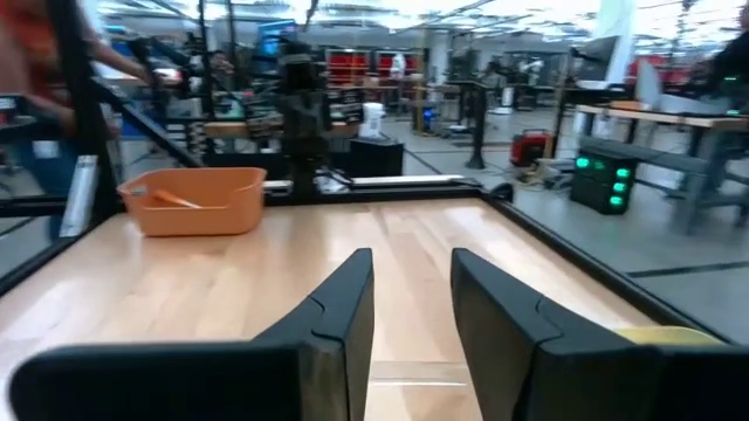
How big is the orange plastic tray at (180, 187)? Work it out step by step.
Physical size ≈ 20.4 cm
Edge pixels: (126, 203), (262, 200)
Size in the image = sqrt((262 - 126)^2 + (203 - 200)^2) = 136 px
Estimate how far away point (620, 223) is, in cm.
316.3
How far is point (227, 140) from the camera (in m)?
2.021
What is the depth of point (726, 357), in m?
0.035
